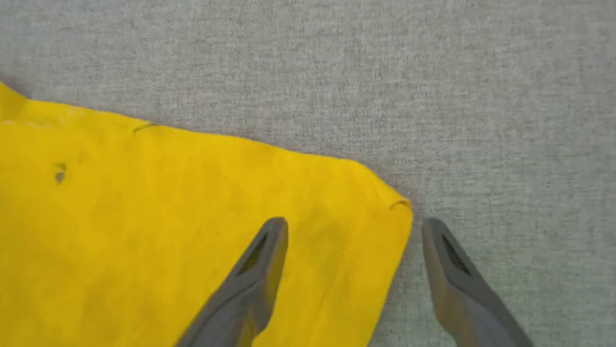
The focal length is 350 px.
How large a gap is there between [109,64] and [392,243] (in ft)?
0.423

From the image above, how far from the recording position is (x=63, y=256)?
0.425 feet

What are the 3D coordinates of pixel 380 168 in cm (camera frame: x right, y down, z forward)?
(2.4, -0.2, 11.5)

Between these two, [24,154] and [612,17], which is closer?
[612,17]

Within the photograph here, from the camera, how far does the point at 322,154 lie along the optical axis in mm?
120

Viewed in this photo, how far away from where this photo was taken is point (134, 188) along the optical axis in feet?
0.424

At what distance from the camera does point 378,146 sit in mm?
116

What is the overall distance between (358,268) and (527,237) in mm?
54

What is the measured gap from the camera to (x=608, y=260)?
9.3 cm

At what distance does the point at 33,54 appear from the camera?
6.28 inches

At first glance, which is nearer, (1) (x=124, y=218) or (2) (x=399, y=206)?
(2) (x=399, y=206)

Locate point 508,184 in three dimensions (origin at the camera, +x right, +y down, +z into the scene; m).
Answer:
(0.064, 0.003, 0.104)

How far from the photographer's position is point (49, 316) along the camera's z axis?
0.416ft

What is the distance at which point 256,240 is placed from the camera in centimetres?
9.7

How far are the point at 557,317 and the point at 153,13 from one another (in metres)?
0.183

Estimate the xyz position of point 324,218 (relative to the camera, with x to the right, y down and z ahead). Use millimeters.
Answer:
(6, 15, 115)

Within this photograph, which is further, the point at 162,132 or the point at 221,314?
the point at 162,132

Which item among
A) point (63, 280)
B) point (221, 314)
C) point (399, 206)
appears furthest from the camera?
point (63, 280)

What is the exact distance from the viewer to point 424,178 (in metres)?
0.111

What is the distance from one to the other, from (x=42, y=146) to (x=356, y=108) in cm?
11.5

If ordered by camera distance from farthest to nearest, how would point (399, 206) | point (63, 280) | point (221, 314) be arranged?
point (63, 280) → point (399, 206) → point (221, 314)

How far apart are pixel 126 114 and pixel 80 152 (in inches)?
0.81

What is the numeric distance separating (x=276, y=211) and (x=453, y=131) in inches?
2.55
